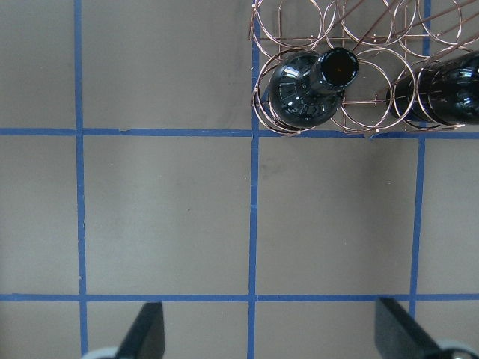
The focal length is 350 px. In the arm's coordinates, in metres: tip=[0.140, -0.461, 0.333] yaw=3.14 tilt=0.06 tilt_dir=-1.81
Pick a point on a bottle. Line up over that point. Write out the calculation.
Bottle: at (316, 100)
Where the gripper would land: (247, 213)
Offset right in the image ≈ 0.058 m
Offset up in the image ≈ 0.122 m
Image right, in the arm's axes = (cos(yaw), sin(yaw)) = (cos(3.14), sin(3.14)) = (-1.000, 0.002)
Image up, in the arm's axes = (-sin(yaw), cos(yaw)) = (-0.002, -1.000)
Move = offset right × image right + offset up × image up = 0.058 × (-1.000, 0.002) + 0.122 × (-0.002, -1.000) = (-0.058, -0.122) m
Target = tip + move = (0.140, -0.461) + (-0.058, -0.122) = (0.082, -0.583) m
Distance to move = √((-0.058)² + (-0.122)²) = 0.135 m
Already lined up (within 0.02 m)? 0.135 ≥ 0.02, so no
